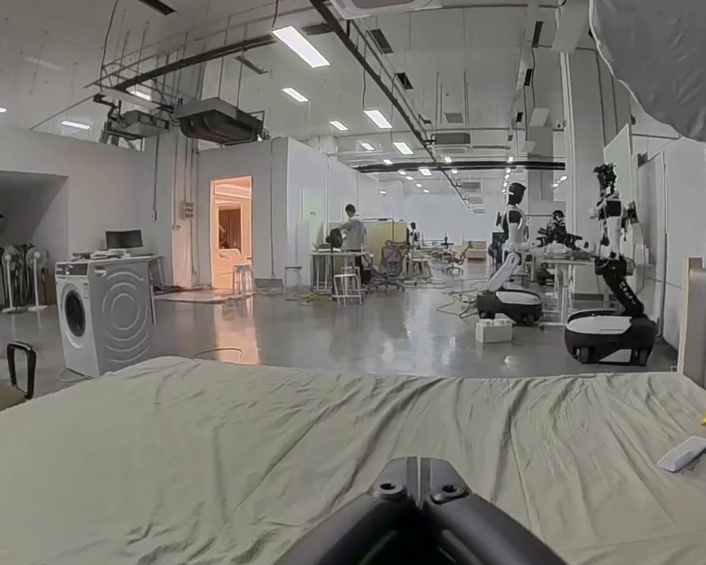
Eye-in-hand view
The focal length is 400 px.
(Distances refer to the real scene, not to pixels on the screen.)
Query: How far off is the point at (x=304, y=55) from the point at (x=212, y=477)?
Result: About 5.24 m
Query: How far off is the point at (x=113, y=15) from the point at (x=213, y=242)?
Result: About 4.97 m
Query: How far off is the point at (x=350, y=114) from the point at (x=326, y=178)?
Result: About 1.46 m
